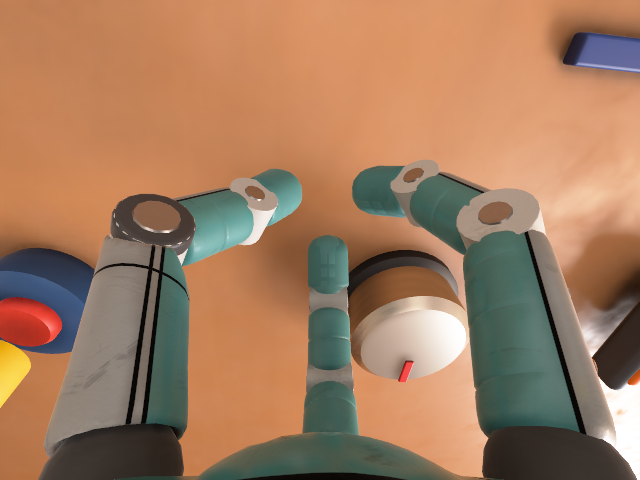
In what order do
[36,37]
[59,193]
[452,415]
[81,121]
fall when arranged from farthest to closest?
[452,415]
[59,193]
[81,121]
[36,37]

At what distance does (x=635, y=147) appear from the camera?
0.193m

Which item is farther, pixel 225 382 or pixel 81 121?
pixel 225 382

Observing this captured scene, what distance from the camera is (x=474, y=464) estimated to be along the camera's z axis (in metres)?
0.415

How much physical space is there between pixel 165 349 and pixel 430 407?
0.348 m

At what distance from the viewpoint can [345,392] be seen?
11.7 centimetres

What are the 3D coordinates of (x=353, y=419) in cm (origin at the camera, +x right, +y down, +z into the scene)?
(1.1, 6.1, 11.0)

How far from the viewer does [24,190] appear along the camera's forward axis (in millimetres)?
185

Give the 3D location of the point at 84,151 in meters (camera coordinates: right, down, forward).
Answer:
(-0.127, -0.048, 0.176)

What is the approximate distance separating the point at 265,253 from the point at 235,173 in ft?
0.191

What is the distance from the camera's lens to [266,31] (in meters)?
0.151

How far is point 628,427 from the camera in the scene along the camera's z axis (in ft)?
1.265

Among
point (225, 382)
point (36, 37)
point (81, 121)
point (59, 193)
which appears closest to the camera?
point (36, 37)

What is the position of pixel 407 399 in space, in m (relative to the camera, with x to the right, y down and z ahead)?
(0.087, 0.159, 0.325)

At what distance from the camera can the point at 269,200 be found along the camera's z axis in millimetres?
106

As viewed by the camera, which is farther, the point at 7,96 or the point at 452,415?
the point at 452,415

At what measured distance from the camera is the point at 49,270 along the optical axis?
193 mm

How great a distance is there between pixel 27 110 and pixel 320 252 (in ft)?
0.540

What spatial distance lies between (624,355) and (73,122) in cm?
39.6

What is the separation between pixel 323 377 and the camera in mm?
124

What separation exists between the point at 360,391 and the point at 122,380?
299mm

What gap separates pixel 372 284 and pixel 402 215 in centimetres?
10.7
